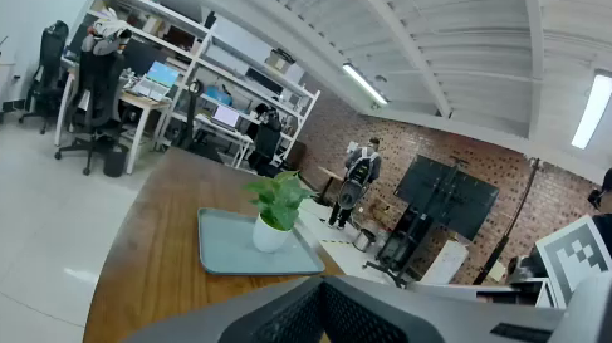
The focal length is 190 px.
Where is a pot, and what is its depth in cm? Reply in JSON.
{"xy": [268, 239], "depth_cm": 46.1}
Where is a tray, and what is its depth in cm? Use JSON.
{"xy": [229, 253], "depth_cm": 40.2}
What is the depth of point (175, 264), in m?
0.282
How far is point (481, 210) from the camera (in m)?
1.875
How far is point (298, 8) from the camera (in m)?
2.398
